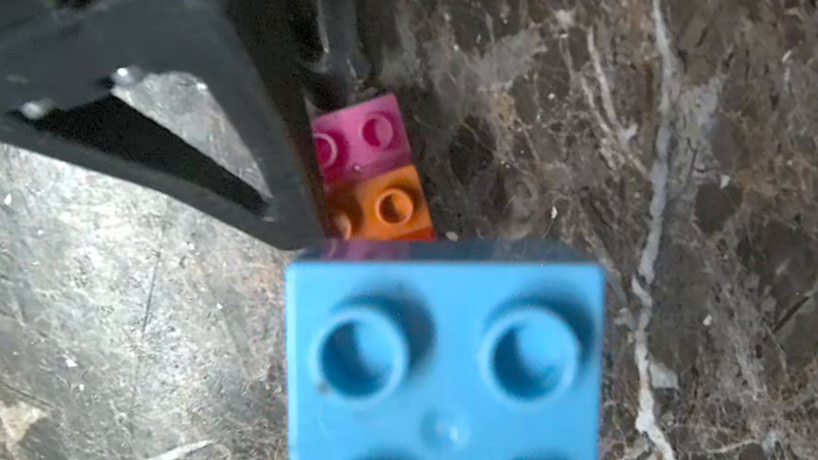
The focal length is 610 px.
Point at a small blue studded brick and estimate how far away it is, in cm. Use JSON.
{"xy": [441, 338], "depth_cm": 6.8}
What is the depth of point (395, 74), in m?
0.18
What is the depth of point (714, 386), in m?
0.22
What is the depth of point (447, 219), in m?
0.20
